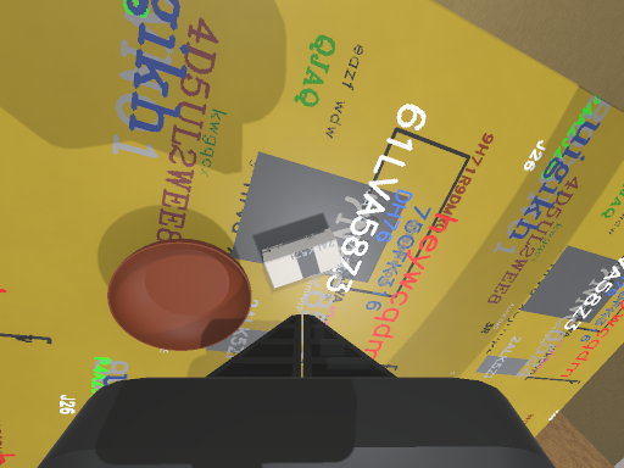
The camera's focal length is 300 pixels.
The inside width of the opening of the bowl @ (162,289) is 87 mm.
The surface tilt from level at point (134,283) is 36 degrees.
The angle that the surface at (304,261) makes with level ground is 0 degrees.
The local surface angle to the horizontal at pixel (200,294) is 0 degrees.
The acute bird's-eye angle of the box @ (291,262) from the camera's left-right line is 14 degrees.
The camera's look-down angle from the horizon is 61 degrees.
